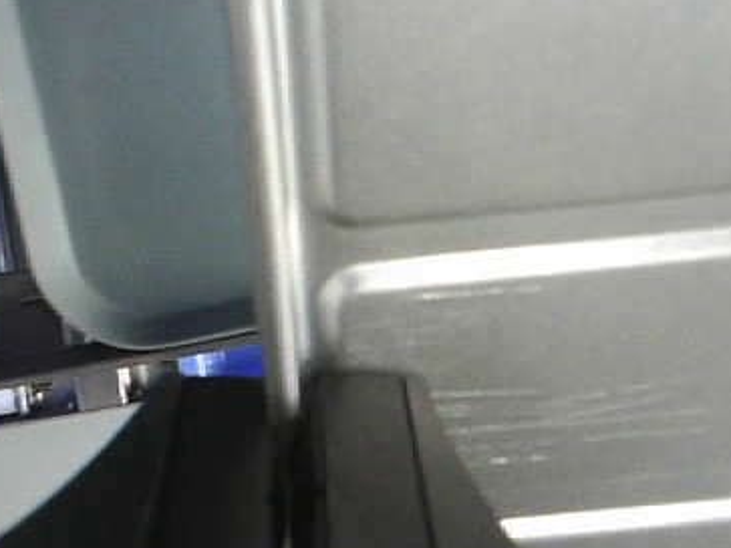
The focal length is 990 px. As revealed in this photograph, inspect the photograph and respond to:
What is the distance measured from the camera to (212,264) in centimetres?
27.9

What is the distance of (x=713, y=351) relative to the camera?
5.49 inches

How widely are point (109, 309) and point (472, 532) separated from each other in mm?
202

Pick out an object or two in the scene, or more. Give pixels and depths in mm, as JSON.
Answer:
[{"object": "silver tray", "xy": [617, 200], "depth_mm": 127}, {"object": "grey tray", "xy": [115, 101], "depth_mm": 272}]

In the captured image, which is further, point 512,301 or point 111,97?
point 111,97

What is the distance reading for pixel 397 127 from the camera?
0.118m

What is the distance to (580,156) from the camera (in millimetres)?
123

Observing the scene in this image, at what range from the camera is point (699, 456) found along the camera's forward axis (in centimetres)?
14.8

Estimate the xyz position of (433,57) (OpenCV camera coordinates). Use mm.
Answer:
(8, -25, 115)

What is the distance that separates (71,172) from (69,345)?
0.174 feet

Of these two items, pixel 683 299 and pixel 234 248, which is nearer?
pixel 683 299

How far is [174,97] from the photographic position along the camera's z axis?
275 millimetres

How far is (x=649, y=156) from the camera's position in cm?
12.5

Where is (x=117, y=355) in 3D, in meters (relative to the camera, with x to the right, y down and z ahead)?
(-0.070, 0.023, 0.279)

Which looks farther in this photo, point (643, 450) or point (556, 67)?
point (643, 450)

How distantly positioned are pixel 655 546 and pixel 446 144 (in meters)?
0.072

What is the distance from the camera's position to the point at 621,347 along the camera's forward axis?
0.136m
